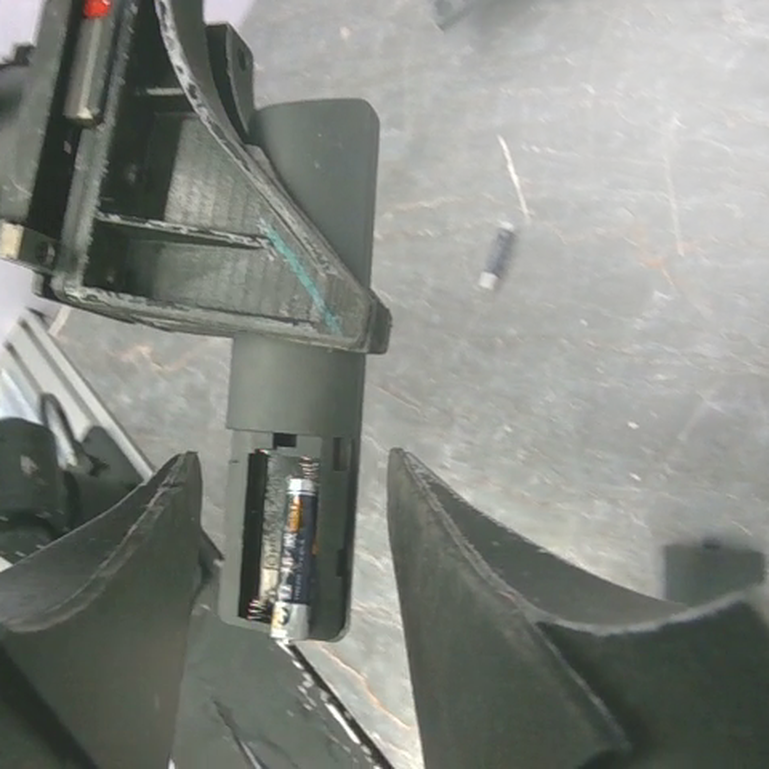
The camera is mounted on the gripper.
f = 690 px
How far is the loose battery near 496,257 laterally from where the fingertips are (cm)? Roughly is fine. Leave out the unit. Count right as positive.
12
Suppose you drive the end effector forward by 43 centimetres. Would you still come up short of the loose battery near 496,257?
nope
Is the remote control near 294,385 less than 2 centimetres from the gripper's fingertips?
nope
